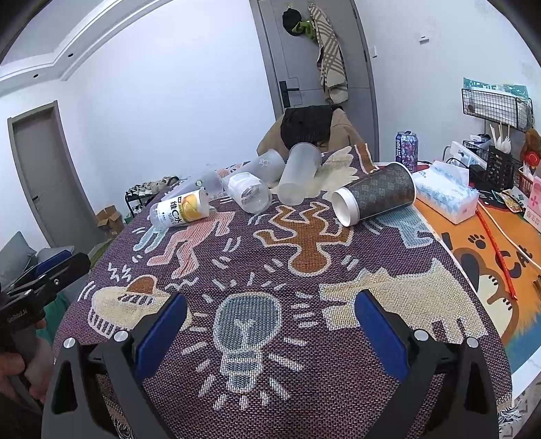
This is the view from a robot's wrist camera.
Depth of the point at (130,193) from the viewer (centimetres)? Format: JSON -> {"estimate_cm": 186.2}
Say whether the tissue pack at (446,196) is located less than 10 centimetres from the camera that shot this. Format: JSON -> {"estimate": false}
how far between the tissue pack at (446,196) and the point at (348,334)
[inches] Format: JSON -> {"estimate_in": 12.2}
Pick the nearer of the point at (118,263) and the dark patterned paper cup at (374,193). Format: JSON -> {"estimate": "dark patterned paper cup at (374,193)"}
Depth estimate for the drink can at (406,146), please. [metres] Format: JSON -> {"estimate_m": 0.445}
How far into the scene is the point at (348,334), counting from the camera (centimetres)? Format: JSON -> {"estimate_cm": 18.1}
